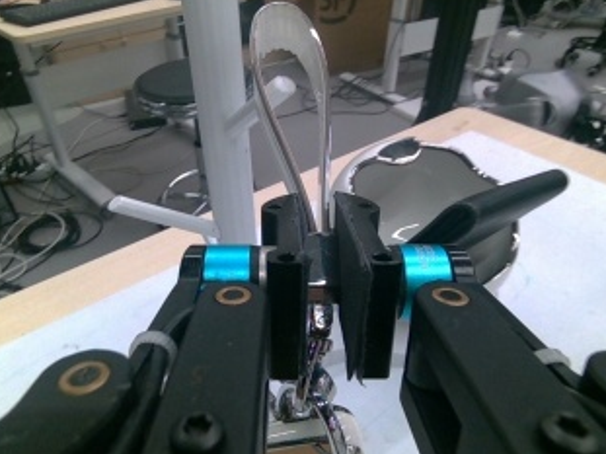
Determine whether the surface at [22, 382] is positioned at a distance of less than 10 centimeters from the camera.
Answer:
no
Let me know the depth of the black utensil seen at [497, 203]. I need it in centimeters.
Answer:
I'd say 22.8 centimeters.
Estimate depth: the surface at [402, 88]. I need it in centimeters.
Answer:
229.8 centimeters, roughly.
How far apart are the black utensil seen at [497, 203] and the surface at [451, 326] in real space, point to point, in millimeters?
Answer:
182 millimeters or so.
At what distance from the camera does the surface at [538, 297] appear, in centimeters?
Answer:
Approximately 35.4 centimeters.
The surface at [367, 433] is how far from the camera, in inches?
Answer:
10.3 inches, roughly.
